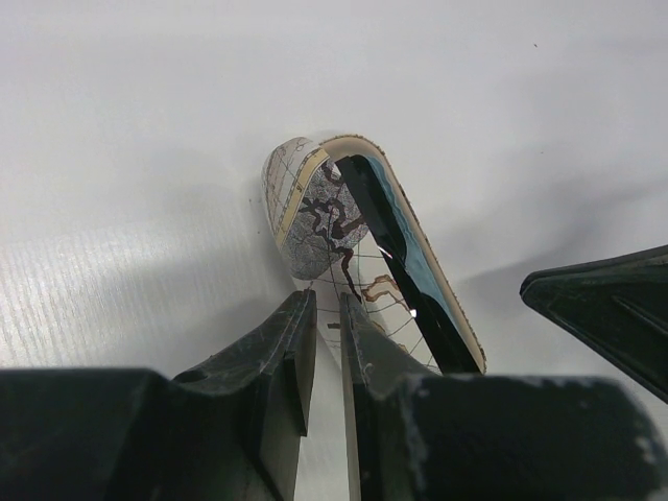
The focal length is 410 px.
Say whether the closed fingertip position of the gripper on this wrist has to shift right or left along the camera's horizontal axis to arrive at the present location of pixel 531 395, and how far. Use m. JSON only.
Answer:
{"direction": "right", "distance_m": 0.020}

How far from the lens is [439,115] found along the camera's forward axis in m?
0.264

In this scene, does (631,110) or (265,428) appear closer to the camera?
(265,428)

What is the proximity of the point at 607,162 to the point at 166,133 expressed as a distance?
33.9cm

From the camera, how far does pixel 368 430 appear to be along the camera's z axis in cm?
5.0

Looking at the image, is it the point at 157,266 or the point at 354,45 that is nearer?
the point at 157,266

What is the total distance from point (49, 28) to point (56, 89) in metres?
0.027

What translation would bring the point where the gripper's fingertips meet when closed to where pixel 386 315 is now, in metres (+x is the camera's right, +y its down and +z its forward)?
(0.022, 0.006, 0.002)

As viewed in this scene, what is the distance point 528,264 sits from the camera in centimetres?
28.4

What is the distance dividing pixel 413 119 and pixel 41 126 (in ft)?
0.637

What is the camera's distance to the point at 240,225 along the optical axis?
0.659 feet

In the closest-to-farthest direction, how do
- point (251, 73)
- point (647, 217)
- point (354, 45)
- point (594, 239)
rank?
point (251, 73) → point (354, 45) → point (594, 239) → point (647, 217)

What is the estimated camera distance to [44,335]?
6.38 inches

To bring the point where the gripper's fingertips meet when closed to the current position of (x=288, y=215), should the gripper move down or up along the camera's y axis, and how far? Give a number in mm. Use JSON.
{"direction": "up", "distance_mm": 30}

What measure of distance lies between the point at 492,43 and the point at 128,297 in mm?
290

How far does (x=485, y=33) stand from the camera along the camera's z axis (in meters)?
0.291

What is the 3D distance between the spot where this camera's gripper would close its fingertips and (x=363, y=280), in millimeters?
16

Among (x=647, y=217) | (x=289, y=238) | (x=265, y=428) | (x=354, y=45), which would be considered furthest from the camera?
(x=647, y=217)

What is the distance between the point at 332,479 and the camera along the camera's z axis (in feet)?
0.684

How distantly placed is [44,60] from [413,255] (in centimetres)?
17.6

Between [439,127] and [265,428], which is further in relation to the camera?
[439,127]

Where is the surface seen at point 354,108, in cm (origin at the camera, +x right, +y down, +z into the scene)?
(0.9, -8.5, 23.7)

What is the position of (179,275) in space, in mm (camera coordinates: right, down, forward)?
(-73, 9, 186)

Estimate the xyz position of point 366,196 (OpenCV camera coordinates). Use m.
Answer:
(0.010, -0.020, 0.144)

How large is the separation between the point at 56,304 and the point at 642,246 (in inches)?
16.36

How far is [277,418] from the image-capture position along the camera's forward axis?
0.238 feet

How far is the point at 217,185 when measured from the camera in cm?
19.8
